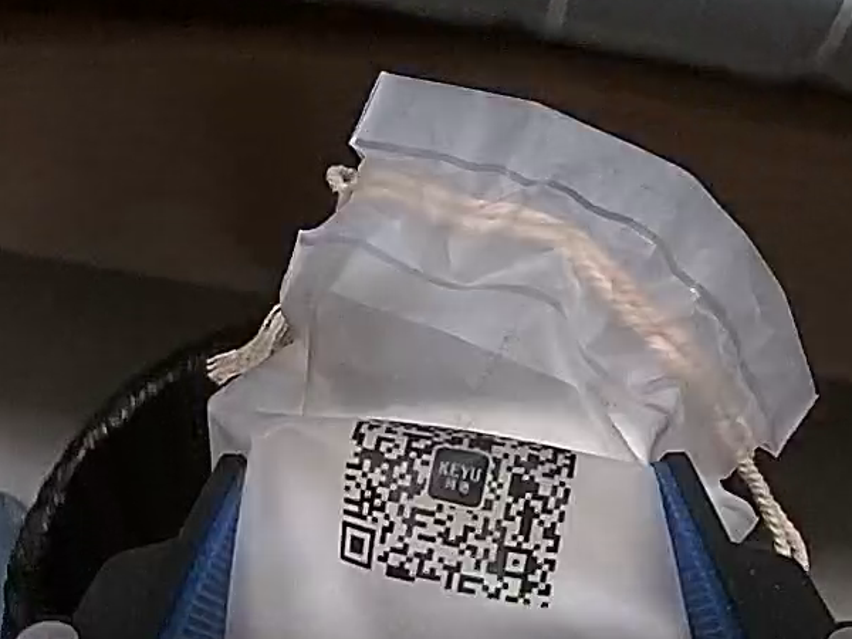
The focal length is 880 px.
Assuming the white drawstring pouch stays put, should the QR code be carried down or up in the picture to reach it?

up

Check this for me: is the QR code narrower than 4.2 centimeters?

yes

